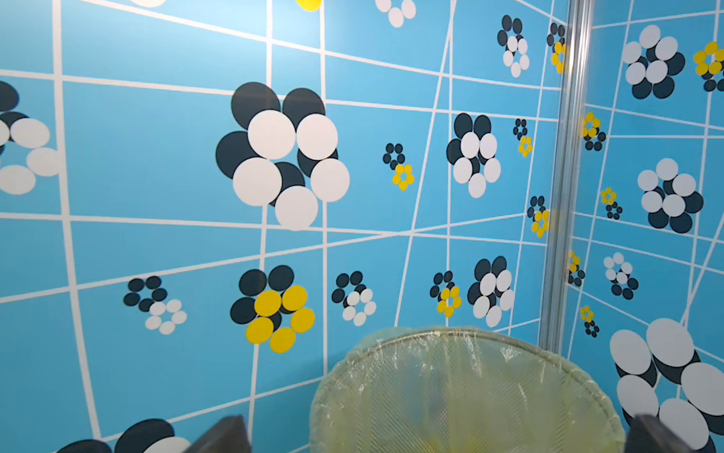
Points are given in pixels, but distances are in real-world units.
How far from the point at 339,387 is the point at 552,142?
1.978 ft

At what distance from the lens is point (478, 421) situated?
0.453 metres

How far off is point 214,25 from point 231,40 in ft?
0.066

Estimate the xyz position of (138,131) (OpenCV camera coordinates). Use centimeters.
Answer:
(-21.9, -9.1, 44.0)

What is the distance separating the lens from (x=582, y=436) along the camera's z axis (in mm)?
342

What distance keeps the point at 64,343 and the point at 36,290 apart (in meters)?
0.058

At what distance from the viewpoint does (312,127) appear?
1.717 feet

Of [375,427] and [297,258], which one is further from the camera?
[297,258]

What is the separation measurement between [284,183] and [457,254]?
322mm

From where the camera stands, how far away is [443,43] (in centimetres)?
58.5

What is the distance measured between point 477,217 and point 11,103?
58.9 centimetres

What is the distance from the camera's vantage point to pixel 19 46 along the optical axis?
0.389m

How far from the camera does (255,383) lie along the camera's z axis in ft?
1.828

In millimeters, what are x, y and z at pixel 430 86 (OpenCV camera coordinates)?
(108, -202, 590)

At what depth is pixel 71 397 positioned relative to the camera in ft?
1.552

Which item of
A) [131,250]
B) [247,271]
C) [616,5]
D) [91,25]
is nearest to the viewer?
[91,25]

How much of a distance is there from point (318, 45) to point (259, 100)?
0.101 meters

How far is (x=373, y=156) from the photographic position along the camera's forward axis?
570mm

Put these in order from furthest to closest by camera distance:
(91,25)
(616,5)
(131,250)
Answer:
(616,5), (131,250), (91,25)

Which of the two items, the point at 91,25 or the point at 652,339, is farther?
the point at 652,339

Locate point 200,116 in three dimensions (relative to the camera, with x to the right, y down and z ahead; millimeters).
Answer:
(-170, -113, 462)

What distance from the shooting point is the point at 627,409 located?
0.698 m

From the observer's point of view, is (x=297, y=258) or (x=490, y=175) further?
(x=490, y=175)
